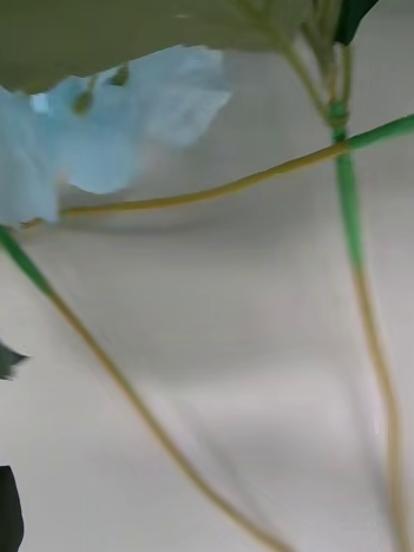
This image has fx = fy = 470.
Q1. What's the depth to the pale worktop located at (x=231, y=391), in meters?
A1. approximately 0.185 meters

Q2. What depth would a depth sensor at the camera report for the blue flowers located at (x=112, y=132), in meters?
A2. approximately 0.131 meters

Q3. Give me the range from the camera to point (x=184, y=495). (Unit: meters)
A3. approximately 0.205 meters

